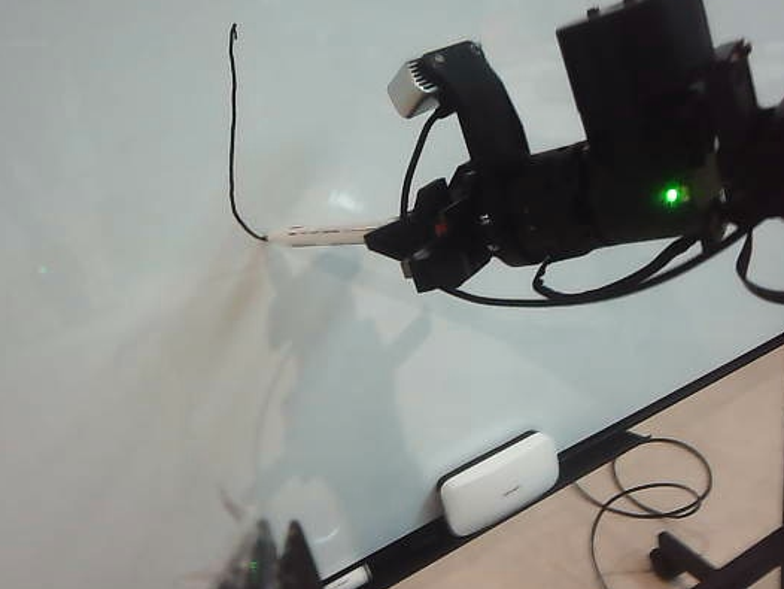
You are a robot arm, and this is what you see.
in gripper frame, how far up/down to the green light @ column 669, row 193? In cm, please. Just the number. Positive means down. 3.3
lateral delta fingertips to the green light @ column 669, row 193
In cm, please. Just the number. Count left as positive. -15.0
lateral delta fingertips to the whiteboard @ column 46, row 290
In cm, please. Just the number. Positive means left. 19.7
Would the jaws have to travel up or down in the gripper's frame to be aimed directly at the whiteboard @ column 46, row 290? down
